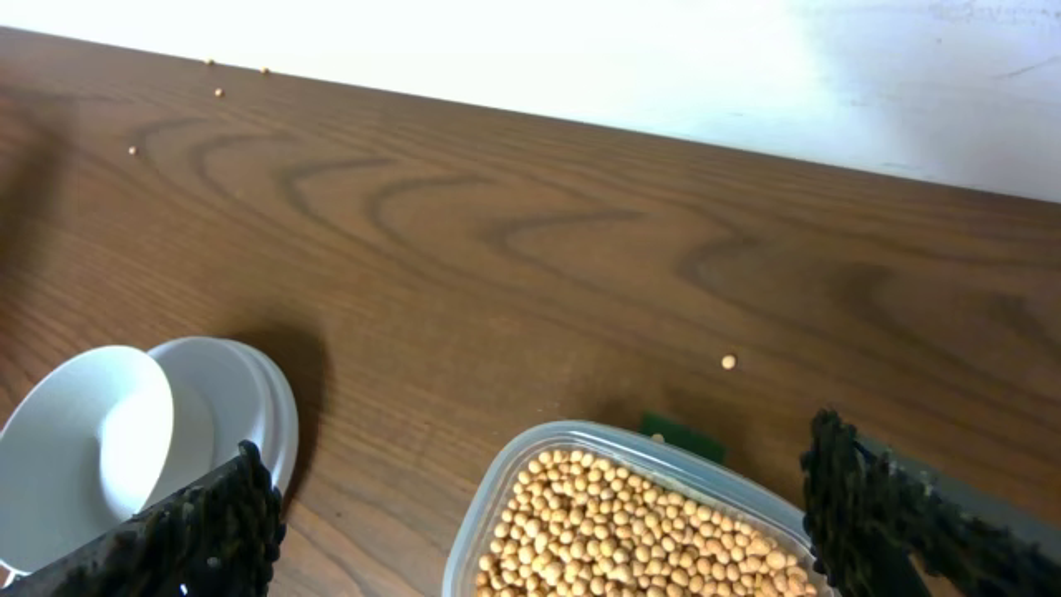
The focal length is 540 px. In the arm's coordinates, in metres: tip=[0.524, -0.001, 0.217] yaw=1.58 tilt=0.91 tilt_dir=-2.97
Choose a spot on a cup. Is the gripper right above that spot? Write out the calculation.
Cup: pixel (105, 440)
Where the gripper would land: (603, 537)
Offset right in the picture ≈ -0.309 m
Offset up in the picture ≈ 0.058 m
Picture right, in the arm's axes = (cos(yaw), sin(yaw)) = (cos(1.58), sin(1.58)) = (-0.009, 1.000)
Picture up, in the arm's axes = (-sin(yaw), cos(yaw)) = (-1.000, -0.009)
Move = offset right * picture right + offset up * picture up = -0.309 * (-0.009, 1.000) + 0.058 * (-1.000, -0.009) = (-0.055, -0.310) m
New position = tip + move = (0.524, -0.001) + (-0.055, -0.310) = (0.469, -0.311) m
Distance to move = sqrt((-0.055)^2 + (-0.310)^2) = 0.315 m
Lined up (within 0.02 m)? 0.315 >= 0.02, so no
